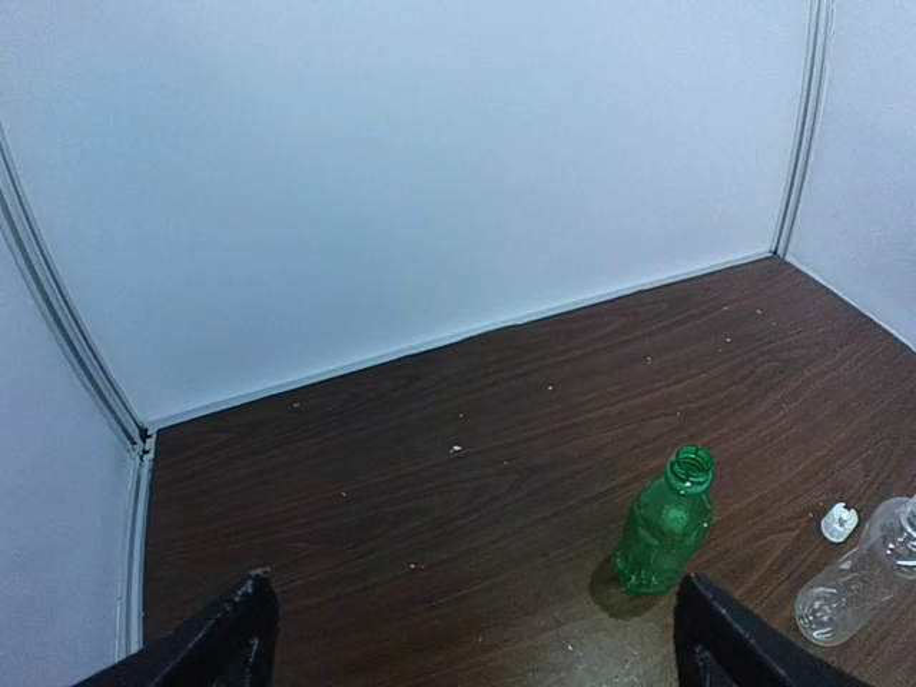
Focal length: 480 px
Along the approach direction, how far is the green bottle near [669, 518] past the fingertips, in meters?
0.157
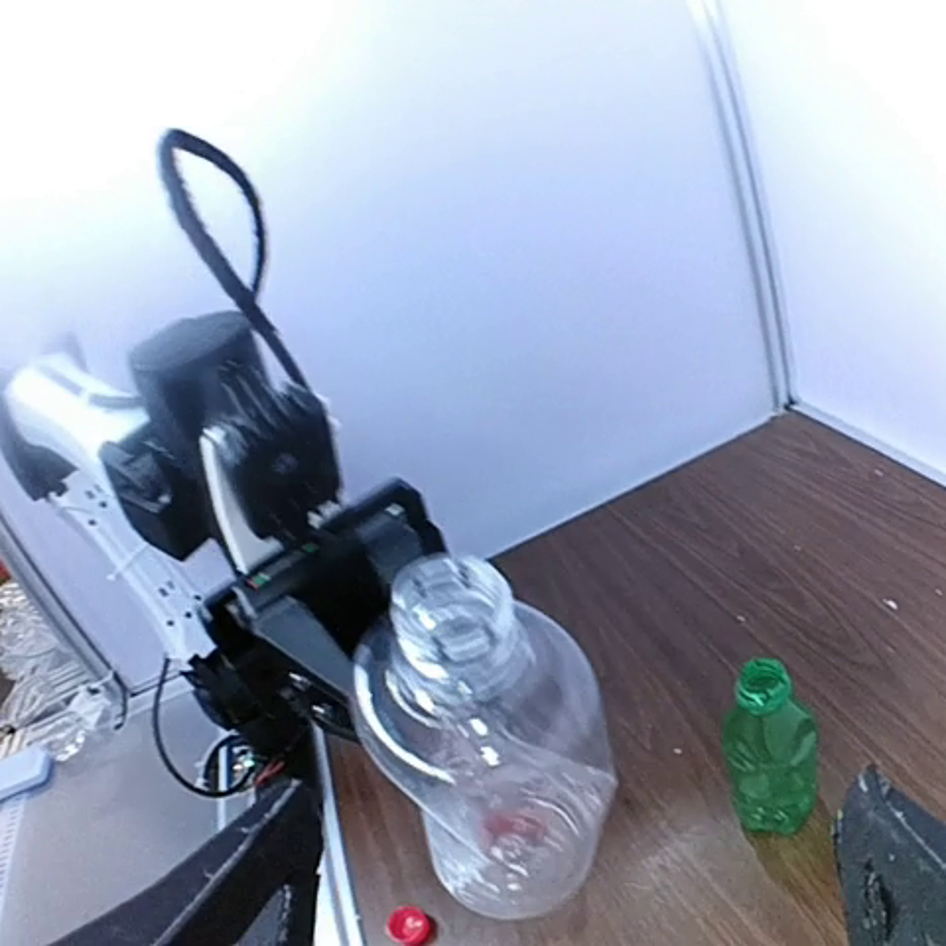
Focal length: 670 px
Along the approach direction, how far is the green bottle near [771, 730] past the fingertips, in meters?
0.200
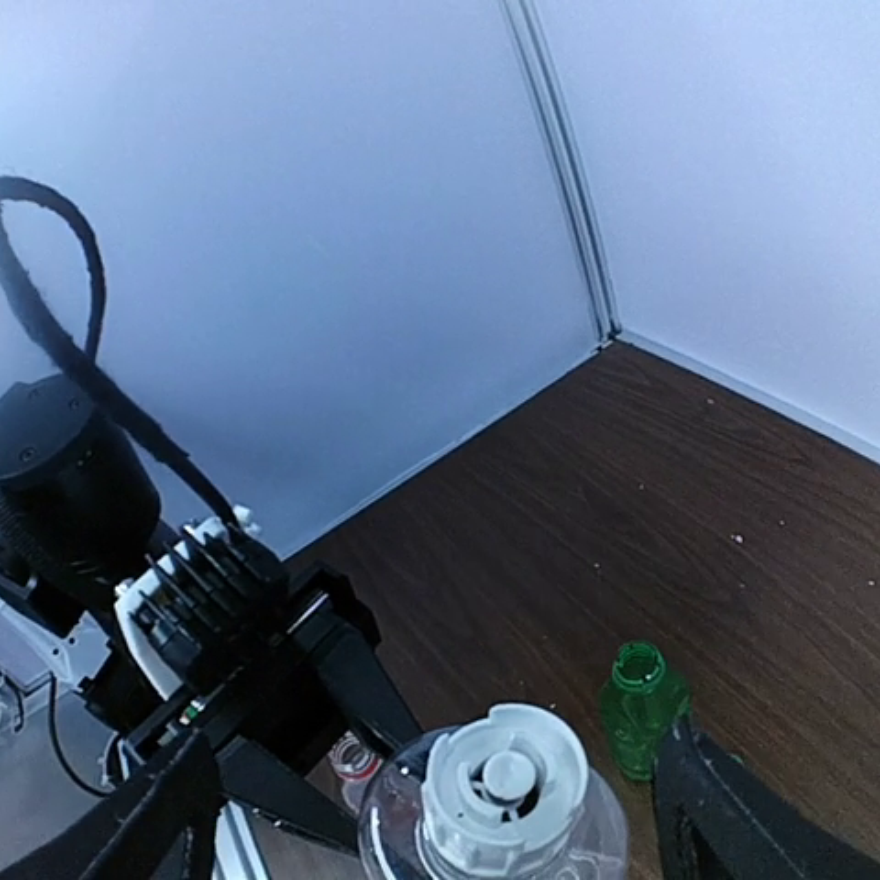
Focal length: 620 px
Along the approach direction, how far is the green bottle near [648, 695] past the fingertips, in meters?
0.177
